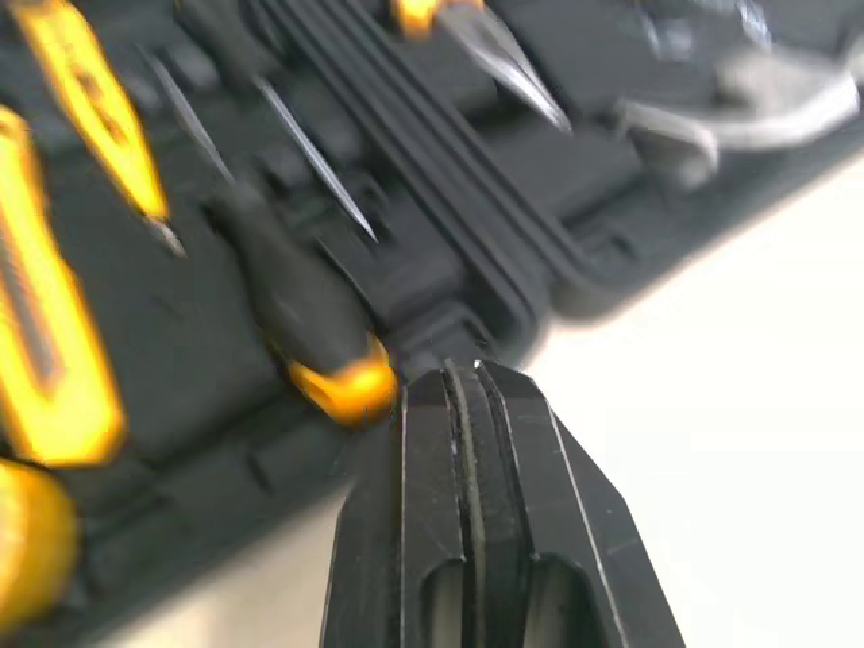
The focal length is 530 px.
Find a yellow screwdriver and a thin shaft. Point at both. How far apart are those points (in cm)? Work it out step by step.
Yellow screwdriver: pixel (61, 39), depth ≈ 19.5 cm
Thin shaft: pixel (274, 100), depth ≈ 18.2 cm
Difference in the image plane ≈ 8.7 cm
Depth difference = 19.5 − 18.2 = 1.3 cm
Distance = √(difference in the image plane² + depth difference²) = √(8.7² + 1.3²) = 8.8 cm
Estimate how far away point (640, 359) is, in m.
0.162
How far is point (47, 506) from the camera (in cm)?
12.7
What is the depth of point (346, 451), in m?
0.143
